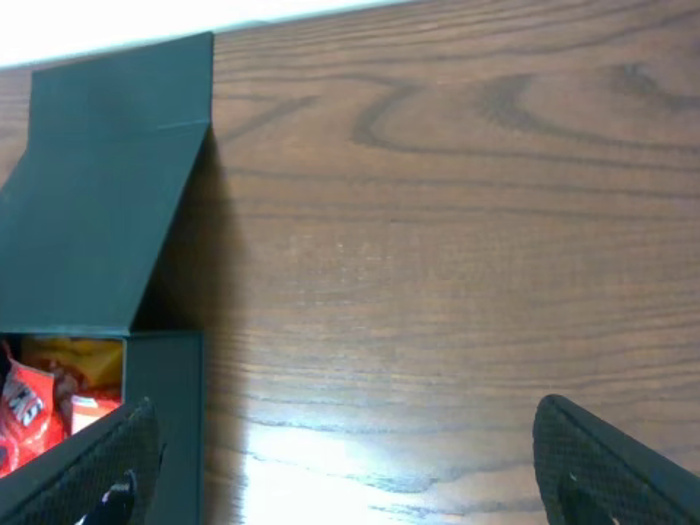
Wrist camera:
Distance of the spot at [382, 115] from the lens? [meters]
Roughly 0.33 m from the viewpoint.

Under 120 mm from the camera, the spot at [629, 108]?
No

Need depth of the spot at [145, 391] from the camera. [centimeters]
Close to 30 cm.

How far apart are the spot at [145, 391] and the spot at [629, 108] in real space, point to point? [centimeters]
About 35 cm apart.

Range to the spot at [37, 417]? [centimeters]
Somewhere near 31 cm.

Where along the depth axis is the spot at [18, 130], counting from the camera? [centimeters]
Depth: 44 cm.

